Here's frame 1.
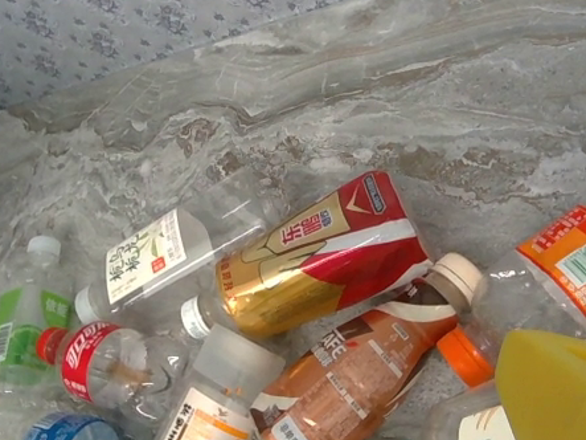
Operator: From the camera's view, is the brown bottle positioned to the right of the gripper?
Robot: yep
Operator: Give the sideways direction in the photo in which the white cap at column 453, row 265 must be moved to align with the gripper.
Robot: left
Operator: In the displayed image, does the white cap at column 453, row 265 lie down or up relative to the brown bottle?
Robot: up
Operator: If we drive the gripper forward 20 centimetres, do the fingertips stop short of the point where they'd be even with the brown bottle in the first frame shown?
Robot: nope
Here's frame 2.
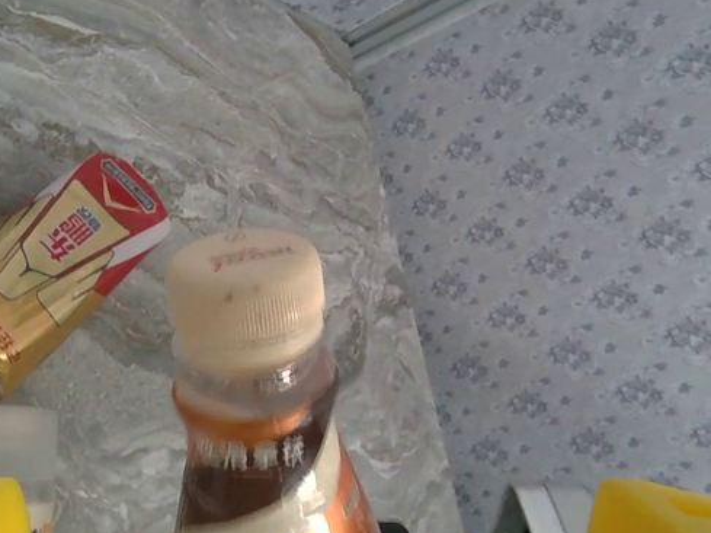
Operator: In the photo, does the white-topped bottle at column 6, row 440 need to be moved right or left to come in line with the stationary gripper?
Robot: right
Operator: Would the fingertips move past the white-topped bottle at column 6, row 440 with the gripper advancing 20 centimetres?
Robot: yep
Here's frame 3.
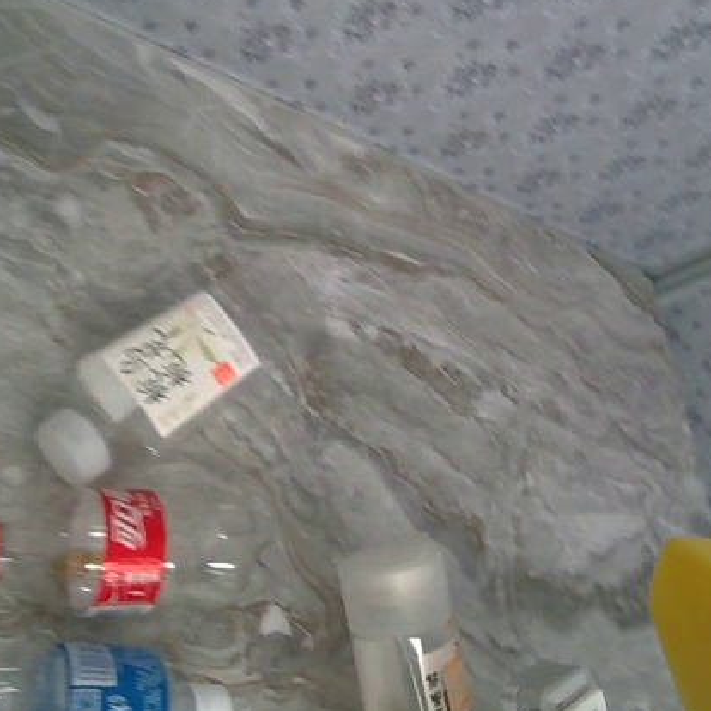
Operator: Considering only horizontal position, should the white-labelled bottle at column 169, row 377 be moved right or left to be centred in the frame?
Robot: right
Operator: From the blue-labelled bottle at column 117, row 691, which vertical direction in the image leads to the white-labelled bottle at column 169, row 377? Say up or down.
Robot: up
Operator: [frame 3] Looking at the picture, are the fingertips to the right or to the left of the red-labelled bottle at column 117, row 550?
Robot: right
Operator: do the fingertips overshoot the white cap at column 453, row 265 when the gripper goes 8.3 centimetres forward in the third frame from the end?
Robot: nope
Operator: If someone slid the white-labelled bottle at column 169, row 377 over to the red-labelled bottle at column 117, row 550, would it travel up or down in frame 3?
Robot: down
